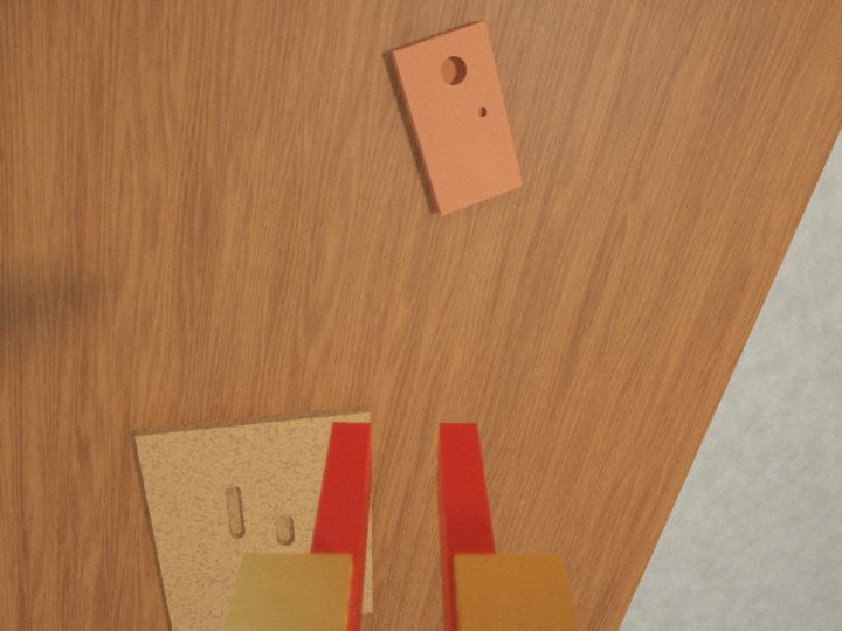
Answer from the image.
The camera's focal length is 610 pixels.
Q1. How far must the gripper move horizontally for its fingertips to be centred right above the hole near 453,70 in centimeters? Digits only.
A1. 10.9

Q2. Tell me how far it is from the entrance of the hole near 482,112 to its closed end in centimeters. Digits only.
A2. 0.4

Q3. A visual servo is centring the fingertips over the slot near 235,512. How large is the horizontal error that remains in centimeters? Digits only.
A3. 21.5

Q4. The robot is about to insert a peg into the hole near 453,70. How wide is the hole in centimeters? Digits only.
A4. 1.5

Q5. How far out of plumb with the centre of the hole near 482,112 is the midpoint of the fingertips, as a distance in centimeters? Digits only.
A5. 10.9

